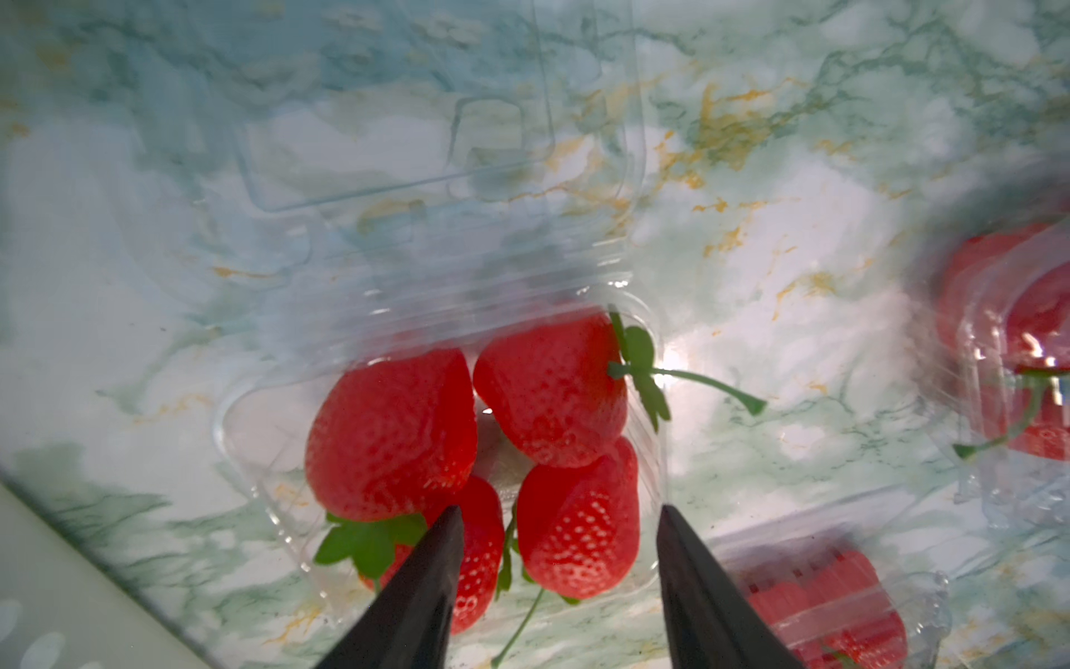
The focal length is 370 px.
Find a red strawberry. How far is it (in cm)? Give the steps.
Location: (392, 437)
Edge pixels: (305, 458), (474, 420)
Size in pixels = √((474 − 305)² + (458 − 420)²) = 173 px
Real size ≈ 4.3 cm
Depth = focal length × real size / size in pixels = 370 × 4.3 / 173 = 9.2 cm
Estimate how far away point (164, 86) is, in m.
0.081
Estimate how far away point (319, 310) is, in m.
0.106
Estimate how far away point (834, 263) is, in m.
0.123
